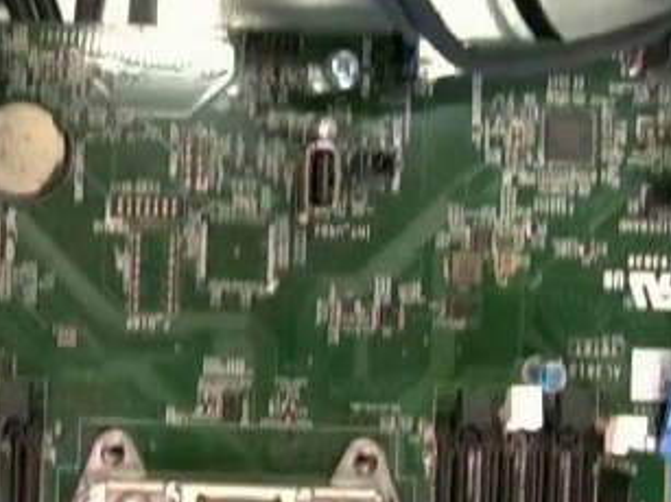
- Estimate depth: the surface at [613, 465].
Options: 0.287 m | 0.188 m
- 0.188 m
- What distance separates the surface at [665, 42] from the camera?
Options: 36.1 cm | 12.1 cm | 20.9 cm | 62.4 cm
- 20.9 cm
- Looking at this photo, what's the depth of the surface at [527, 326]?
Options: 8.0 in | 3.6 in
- 8.0 in
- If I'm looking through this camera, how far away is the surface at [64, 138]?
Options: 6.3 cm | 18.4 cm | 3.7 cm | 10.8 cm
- 18.4 cm
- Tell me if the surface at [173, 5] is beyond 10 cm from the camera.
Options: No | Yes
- Yes
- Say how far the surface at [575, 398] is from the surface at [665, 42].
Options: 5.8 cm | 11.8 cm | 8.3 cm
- 8.3 cm
